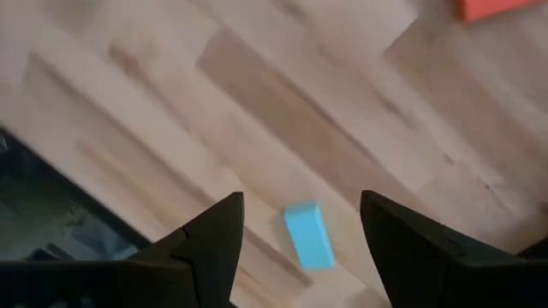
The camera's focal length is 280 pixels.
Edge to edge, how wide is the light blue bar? 3.4 cm
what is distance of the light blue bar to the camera 25.1 cm
